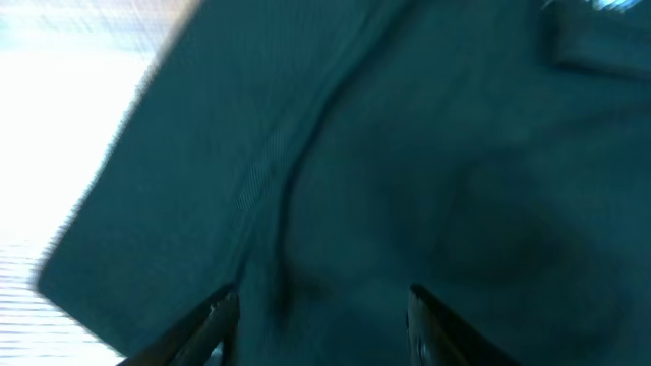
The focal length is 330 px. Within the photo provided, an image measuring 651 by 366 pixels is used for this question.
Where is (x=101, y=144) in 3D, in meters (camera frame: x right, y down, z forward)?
(-0.089, -0.015, 0.128)

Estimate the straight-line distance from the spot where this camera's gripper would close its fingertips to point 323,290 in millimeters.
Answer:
44

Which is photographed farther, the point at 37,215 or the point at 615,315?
the point at 615,315

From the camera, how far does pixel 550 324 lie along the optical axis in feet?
0.490

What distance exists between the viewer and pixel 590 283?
0.498 feet

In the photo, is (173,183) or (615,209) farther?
(615,209)

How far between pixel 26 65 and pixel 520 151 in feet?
0.683

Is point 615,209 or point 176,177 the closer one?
point 176,177

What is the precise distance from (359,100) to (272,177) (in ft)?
0.163

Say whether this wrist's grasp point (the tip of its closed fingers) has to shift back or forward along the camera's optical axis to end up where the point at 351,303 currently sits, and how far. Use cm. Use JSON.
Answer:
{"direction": "forward", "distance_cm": 4.4}

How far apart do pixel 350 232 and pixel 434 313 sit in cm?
6.8

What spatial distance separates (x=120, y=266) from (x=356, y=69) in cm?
12.5

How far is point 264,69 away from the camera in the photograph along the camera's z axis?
137mm

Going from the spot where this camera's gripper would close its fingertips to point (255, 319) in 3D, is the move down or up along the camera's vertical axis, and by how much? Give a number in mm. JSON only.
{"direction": "down", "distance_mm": 22}

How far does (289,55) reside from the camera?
0.453 feet

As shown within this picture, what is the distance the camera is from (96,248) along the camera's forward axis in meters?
0.127

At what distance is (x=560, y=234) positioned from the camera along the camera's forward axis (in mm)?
151

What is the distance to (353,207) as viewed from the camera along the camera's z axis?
141 millimetres

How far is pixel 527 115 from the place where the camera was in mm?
151

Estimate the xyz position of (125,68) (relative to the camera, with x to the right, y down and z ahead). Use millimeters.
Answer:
(-80, -46, 130)

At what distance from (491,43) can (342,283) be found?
126mm

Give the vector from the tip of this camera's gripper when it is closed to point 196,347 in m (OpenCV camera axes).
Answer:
(-0.025, -0.001, -0.030)

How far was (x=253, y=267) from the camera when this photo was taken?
0.135 meters

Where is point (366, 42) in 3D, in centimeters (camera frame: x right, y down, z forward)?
(1.7, -6.1, 14.2)

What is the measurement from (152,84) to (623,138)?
0.212 metres
